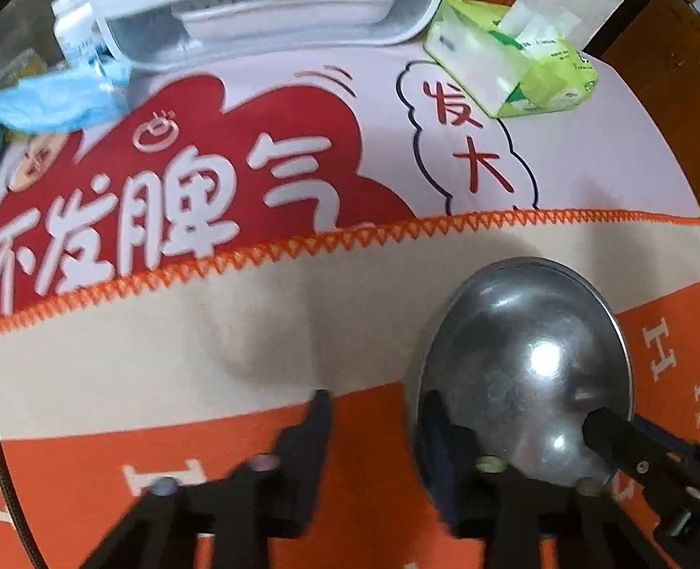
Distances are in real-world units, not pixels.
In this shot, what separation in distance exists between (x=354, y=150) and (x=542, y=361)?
0.152m

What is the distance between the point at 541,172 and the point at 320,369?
205 mm

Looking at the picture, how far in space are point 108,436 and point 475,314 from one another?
180 millimetres

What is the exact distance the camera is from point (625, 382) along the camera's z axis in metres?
0.107

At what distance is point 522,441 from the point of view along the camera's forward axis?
11.8cm

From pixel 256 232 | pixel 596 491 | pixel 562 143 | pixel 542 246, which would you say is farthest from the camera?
pixel 562 143

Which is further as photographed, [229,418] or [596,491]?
[229,418]

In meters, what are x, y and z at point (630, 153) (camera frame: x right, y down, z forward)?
(0.299, -0.154, 0.250)

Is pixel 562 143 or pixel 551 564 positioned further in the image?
pixel 562 143

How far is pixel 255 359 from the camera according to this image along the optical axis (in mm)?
147

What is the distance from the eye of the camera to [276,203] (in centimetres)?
17.3

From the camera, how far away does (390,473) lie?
138 mm

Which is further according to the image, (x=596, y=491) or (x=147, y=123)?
(x=147, y=123)

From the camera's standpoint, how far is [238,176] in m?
0.175

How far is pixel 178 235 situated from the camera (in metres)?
0.160

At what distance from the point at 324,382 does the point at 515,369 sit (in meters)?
0.084

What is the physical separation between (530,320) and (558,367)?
0.087ft

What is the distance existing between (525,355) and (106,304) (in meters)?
0.204

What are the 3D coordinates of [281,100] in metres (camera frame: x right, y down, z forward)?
(-0.047, -0.122, 0.197)

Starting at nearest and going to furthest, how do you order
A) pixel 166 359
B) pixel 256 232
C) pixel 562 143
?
pixel 166 359 < pixel 256 232 < pixel 562 143

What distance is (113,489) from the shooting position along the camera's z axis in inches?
4.53

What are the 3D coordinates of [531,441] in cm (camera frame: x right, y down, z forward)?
(7.7, 6.6, 11.7)

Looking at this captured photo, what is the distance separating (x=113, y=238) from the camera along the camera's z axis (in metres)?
0.155
